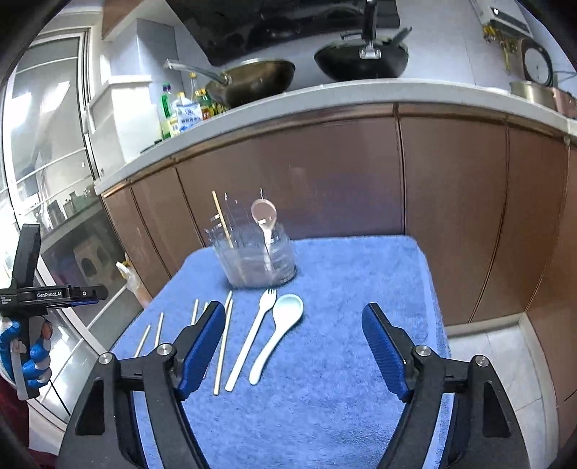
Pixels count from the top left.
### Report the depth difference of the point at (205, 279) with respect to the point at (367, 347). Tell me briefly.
Approximately 9 inches.

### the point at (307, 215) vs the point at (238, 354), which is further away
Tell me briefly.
The point at (307, 215) is farther.

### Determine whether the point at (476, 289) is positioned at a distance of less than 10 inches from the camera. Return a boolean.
false

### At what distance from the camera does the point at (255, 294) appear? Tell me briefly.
Roughly 16 inches from the viewpoint.

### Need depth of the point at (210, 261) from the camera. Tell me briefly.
Around 22 inches.

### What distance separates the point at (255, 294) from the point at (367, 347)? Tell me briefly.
I get 9 inches.

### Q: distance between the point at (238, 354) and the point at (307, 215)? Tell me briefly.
About 13 inches apart.

